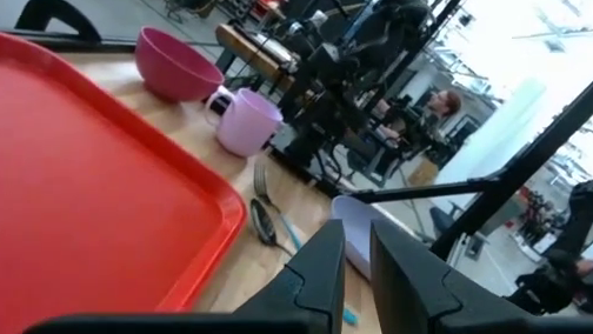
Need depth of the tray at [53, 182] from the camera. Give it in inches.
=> 13.9
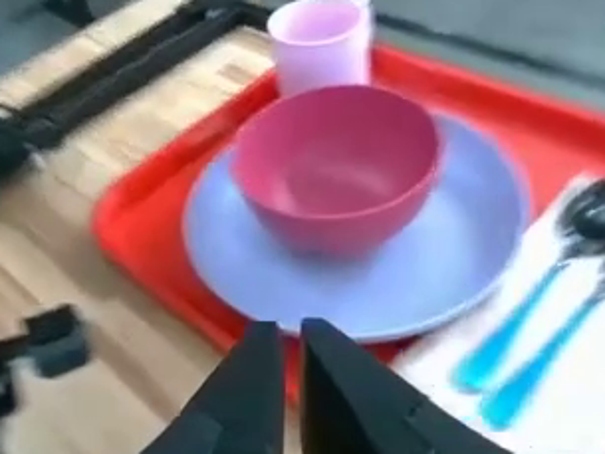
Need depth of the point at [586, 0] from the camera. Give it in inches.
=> 97.8
